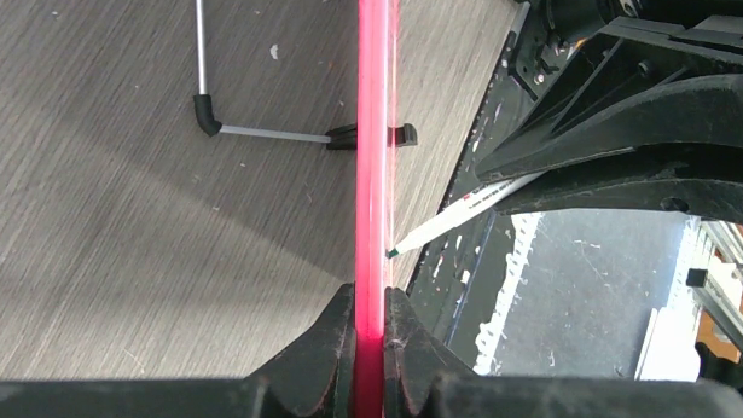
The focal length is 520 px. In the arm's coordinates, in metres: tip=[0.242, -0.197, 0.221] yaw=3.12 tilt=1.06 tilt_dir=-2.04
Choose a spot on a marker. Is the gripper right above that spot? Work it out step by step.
Marker: at (485, 197)
Going straight down, the gripper lands at: (163, 272)
Error right in the image ≈ 0.088 m
Error up in the image ≈ 0.036 m
Image right, in the arm's axes = (cos(yaw), sin(yaw)) = (cos(3.12), sin(3.12)) = (-1.000, 0.022)
Image up, in the arm's axes = (-sin(yaw), cos(yaw)) = (-0.022, -1.000)
Move = error right * image right + error up * image up = 0.088 * (-1.000, 0.022) + 0.036 * (-0.022, -1.000) = (-0.089, -0.034) m
Target = tip + move = (0.242, -0.197) + (-0.089, -0.034) = (0.153, -0.231) m
Distance to move = sqrt((-0.089)^2 + (-0.034)^2) = 0.095 m
Lined up (within 0.02 m)? 0.095 >= 0.02, so no
